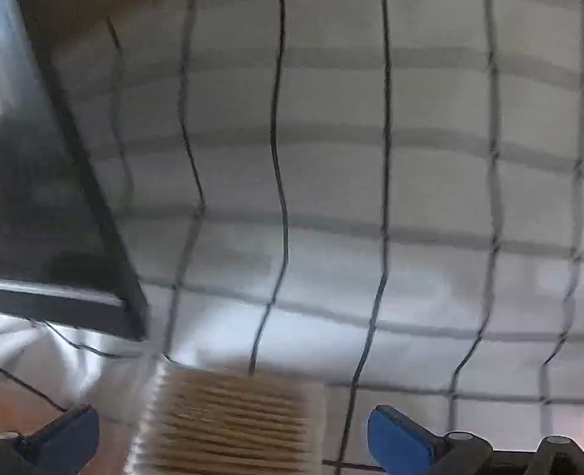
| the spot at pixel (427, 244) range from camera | 0.164 m. |
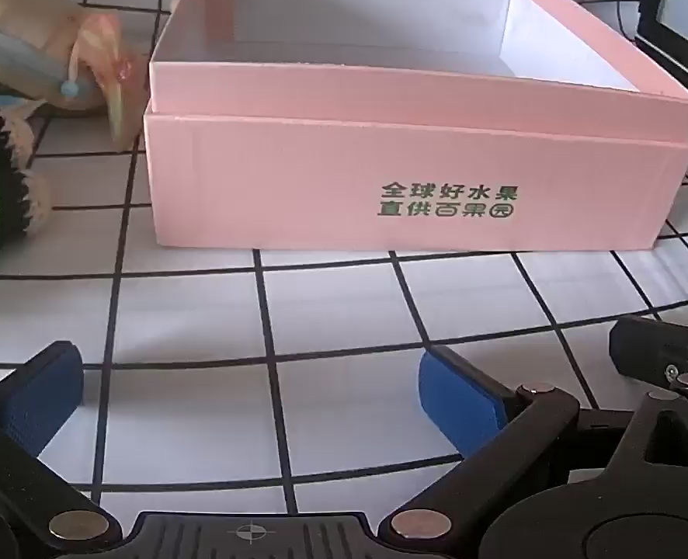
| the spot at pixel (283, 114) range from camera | 0.167 m. |
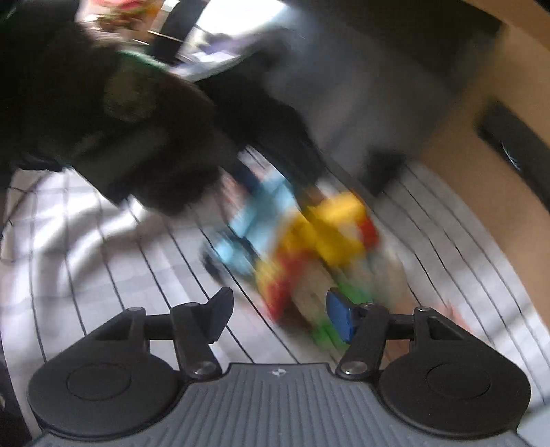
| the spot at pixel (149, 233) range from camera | 0.229 m. |
